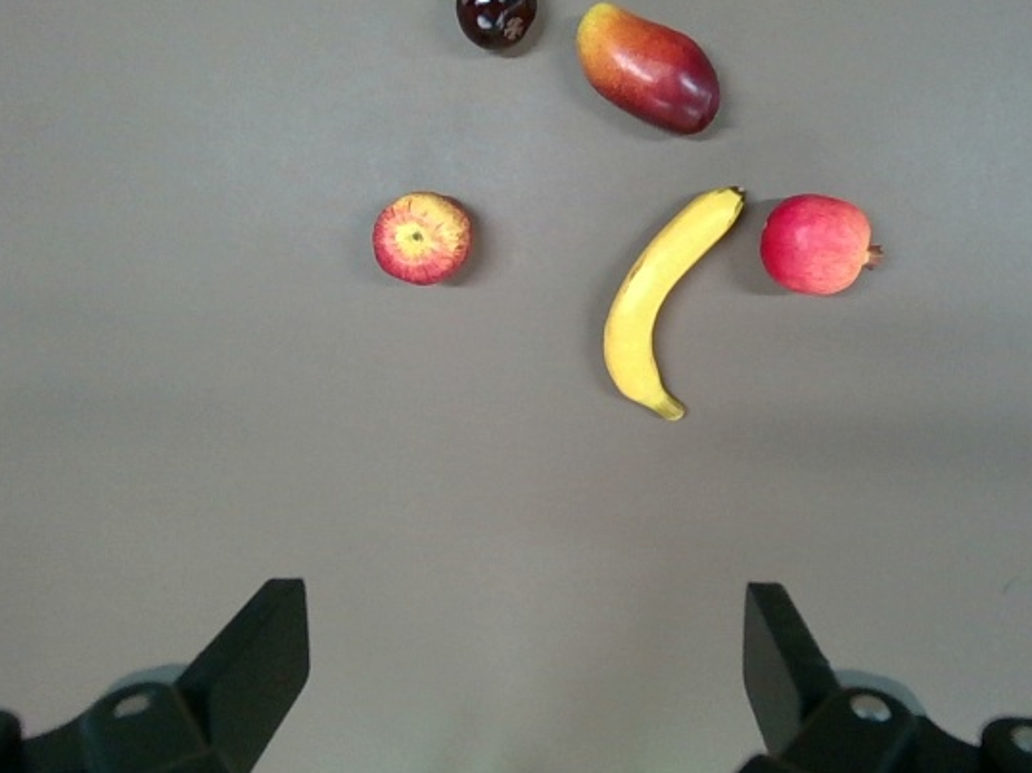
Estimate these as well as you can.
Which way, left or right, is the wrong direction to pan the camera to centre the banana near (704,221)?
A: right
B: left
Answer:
B
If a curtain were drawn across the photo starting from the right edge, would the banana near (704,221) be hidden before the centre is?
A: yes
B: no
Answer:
A
